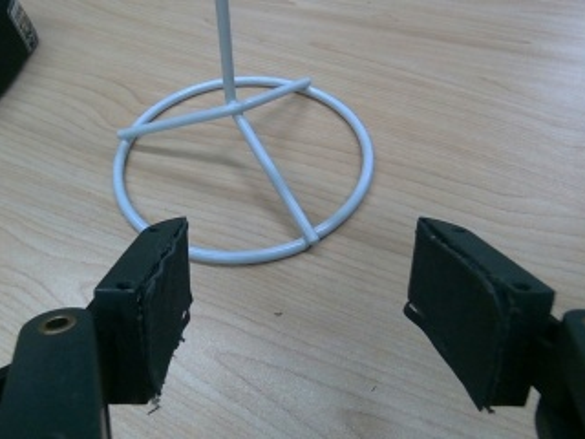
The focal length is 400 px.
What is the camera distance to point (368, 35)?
291mm

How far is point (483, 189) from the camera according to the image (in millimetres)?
201

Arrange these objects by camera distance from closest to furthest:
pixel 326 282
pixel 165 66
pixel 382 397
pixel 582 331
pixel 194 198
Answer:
1. pixel 582 331
2. pixel 382 397
3. pixel 326 282
4. pixel 194 198
5. pixel 165 66

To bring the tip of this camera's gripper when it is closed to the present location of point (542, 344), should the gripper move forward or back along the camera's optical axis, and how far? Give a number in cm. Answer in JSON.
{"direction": "back", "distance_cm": 4.3}

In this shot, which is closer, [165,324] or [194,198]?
[165,324]

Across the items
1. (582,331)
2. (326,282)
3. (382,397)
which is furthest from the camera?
(326,282)

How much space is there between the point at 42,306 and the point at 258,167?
0.387 ft

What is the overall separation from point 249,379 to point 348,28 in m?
0.258

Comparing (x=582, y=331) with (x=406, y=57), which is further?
(x=406, y=57)

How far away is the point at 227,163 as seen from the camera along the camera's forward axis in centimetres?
20.9

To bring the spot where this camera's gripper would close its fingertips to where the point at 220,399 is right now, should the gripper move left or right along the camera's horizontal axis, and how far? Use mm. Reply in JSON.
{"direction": "left", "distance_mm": 27}

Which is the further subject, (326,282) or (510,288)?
(326,282)

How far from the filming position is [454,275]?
0.086m

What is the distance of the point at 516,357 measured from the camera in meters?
0.072

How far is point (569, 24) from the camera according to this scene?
0.301 metres

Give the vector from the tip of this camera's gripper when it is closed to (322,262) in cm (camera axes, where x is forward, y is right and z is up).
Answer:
(6.1, 1.1, -1.2)

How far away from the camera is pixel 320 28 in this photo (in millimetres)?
297

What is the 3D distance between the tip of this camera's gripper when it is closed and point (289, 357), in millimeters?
58

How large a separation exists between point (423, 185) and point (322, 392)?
0.369 feet

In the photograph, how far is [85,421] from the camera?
0.046m

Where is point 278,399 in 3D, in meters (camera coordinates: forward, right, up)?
(0.139, -0.005, -0.063)

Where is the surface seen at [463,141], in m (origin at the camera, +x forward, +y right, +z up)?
(0.222, 0.092, 0.042)

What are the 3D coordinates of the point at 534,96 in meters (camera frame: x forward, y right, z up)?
(0.248, 0.145, 0.074)

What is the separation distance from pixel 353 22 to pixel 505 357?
288 mm

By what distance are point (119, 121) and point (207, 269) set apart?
0.120 m

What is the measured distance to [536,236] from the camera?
0.185 metres
